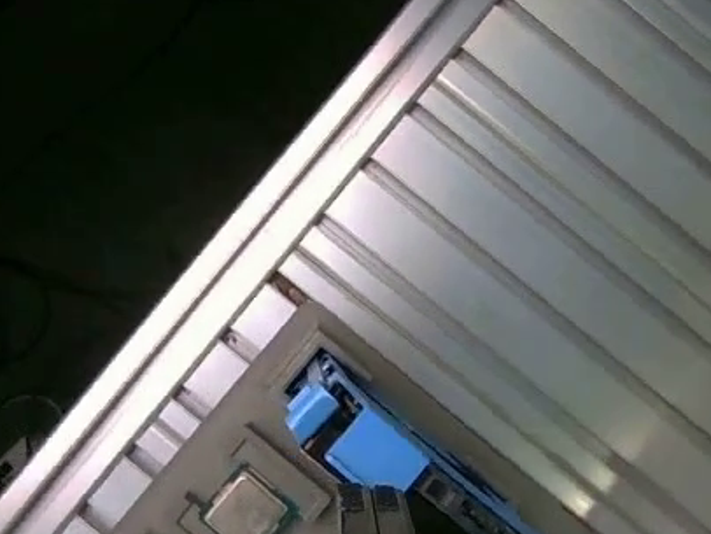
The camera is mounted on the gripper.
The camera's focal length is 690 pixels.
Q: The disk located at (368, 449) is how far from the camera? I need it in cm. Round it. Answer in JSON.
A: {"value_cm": 22}
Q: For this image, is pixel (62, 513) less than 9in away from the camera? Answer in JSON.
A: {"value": false}
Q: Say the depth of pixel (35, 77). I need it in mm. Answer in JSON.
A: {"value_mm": 1160}
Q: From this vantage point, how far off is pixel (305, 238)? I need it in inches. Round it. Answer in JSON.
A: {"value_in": 15}
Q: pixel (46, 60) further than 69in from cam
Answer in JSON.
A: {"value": false}
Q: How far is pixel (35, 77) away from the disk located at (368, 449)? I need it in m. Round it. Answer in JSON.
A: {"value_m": 1.16}
